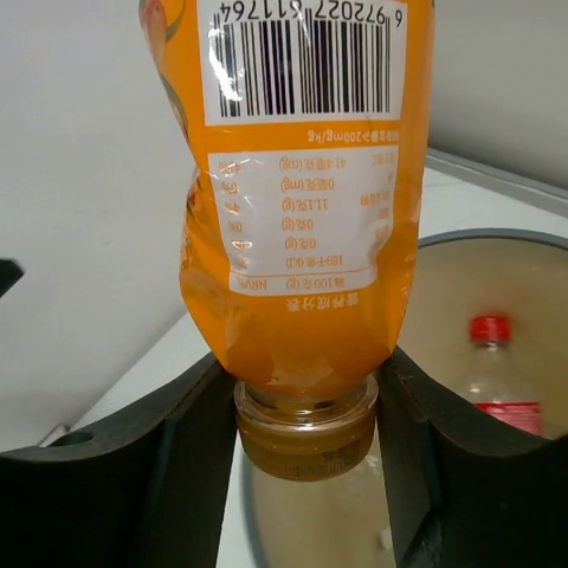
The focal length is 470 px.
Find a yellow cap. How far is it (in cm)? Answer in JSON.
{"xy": [297, 440], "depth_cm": 11.0}
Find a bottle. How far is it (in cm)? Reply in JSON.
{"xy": [492, 385], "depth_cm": 32.1}
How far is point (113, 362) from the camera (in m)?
0.777
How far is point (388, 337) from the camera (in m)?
0.107
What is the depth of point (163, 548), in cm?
7.8
